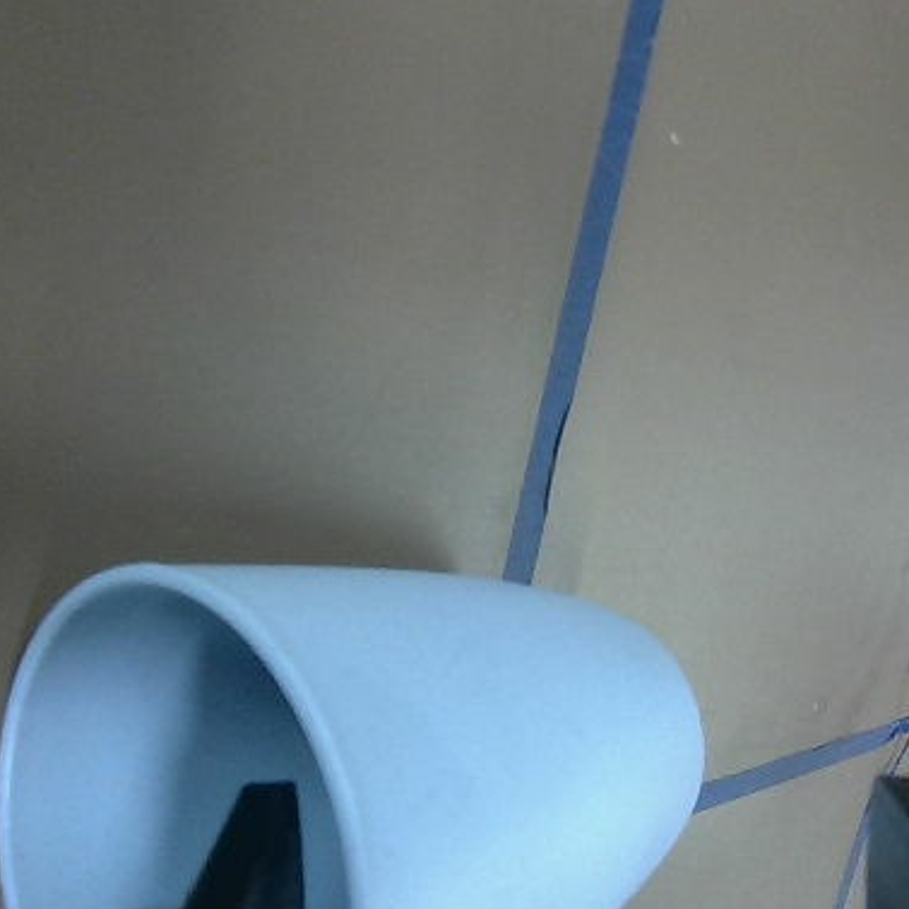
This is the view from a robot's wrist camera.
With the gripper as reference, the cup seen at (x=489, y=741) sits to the left.
